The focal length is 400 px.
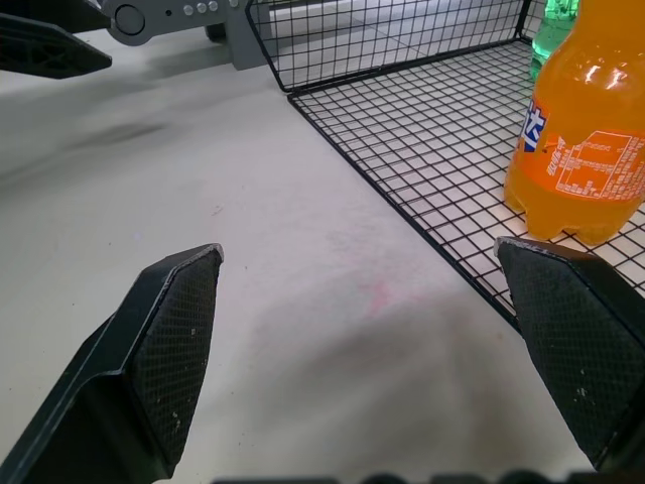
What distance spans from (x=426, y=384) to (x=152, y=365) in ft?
0.380

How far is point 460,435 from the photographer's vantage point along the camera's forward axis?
0.137m

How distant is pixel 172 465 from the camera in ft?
0.229

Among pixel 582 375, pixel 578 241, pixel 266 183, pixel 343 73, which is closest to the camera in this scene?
pixel 582 375

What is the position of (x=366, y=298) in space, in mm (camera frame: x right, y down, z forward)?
(22, 26, 182)

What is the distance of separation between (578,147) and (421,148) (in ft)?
0.359

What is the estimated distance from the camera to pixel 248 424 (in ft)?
0.466

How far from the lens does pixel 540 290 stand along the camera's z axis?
84 millimetres

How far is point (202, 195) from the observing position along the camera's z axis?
0.241m

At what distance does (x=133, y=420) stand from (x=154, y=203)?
0.195 metres

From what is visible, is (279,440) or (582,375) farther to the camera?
(279,440)

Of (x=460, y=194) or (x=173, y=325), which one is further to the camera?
(x=460, y=194)

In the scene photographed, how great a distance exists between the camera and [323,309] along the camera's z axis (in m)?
0.178

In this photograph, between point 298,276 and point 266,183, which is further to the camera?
point 266,183

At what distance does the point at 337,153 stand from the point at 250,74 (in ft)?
0.520

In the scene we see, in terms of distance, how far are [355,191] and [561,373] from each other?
0.175 m

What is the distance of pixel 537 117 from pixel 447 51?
0.230 meters

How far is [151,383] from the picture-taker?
0.211 ft

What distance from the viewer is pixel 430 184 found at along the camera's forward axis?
0.806ft

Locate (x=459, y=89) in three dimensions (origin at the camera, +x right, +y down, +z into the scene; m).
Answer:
(0.119, -0.129, 0.333)

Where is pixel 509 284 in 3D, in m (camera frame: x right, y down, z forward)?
(0.049, 0.011, 0.100)

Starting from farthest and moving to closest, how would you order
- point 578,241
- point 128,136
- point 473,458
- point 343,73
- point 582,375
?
point 343,73 → point 128,136 → point 578,241 → point 473,458 → point 582,375

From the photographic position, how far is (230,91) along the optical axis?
13.64 inches
